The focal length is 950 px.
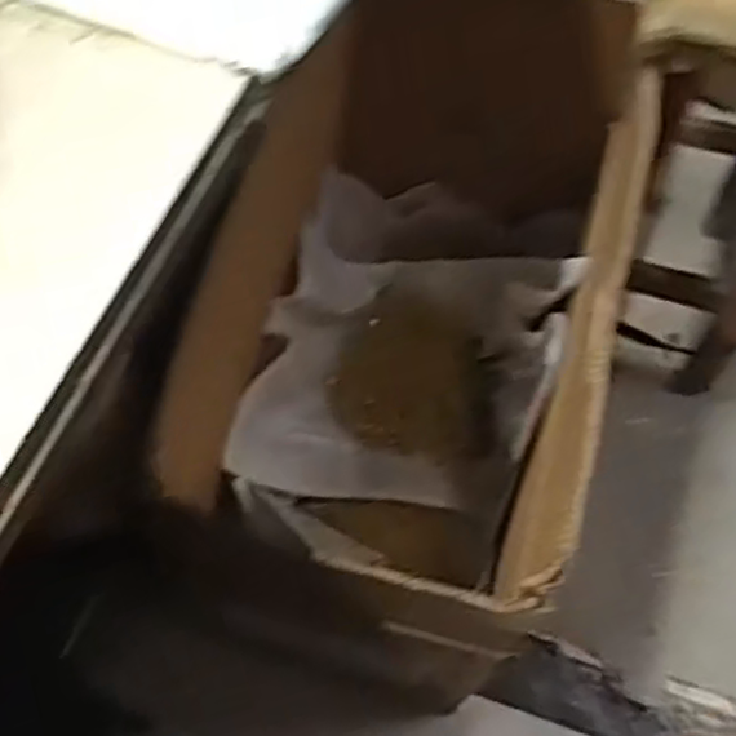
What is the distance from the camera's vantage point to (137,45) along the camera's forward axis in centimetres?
52.0

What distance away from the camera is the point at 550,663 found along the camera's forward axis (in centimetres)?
113.0

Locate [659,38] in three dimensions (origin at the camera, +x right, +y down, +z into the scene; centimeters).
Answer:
(25.8, -29.3, 90.4)

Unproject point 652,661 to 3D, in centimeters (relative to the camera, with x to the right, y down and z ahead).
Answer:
(33.9, 35.6, 114.0)

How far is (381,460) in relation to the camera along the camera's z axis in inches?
43.38

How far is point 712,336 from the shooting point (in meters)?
1.236

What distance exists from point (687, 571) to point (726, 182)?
1.918 ft

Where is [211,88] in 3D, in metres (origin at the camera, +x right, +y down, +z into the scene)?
(-0.084, -0.145, 0.503)

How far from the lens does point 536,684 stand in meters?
1.126

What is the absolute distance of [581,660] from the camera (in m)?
1.132

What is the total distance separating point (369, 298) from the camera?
1209 mm

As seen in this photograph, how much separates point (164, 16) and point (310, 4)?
8.1 cm

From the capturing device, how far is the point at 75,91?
505 mm

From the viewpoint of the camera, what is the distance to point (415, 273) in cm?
122.9
